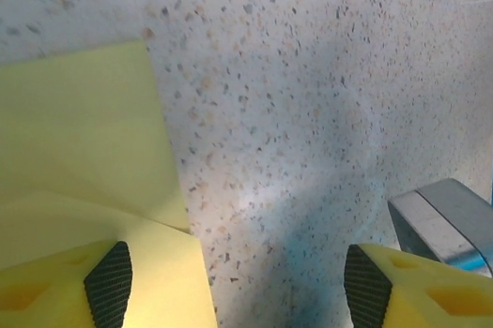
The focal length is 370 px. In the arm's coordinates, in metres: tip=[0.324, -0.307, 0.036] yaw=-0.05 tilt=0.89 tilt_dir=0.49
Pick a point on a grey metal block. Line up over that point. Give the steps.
Grey metal block: pixel (453, 220)
Where the gripper would land: (173, 233)
Error right in the picture ≈ 0.052 m
Error up in the picture ≈ 0.006 m
Picture right, in the arm's axes = (cos(yaw), sin(yaw)) = (cos(-0.05), sin(-0.05)) = (0.999, -0.050)
Picture up, in the arm's axes = (-sin(yaw), cos(yaw)) = (0.050, 0.999)
Move = error right · picture right + error up · picture up = 0.052 · (0.999, -0.050) + 0.006 · (0.050, 0.999) = (0.052, 0.003) m
Target = tip + move = (0.324, -0.307) + (0.052, 0.003) = (0.376, -0.304) m
Distance to move = √(0.052² + 0.003²) = 0.052 m
Lined up before the move (within 0.02 m)? 0.052 ≥ 0.02, so no
